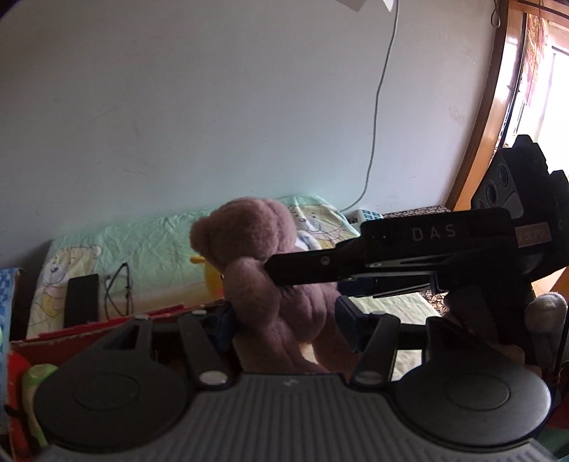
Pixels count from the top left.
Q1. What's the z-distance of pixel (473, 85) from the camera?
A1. Approximately 853 millimeters

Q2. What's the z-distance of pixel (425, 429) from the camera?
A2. Approximately 39 millimeters

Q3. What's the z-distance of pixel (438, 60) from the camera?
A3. Approximately 697 millimeters

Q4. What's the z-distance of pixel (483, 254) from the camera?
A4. Approximately 104 millimeters

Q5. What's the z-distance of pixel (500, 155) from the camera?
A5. Approximately 127 millimeters

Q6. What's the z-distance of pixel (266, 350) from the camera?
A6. Approximately 126 millimeters

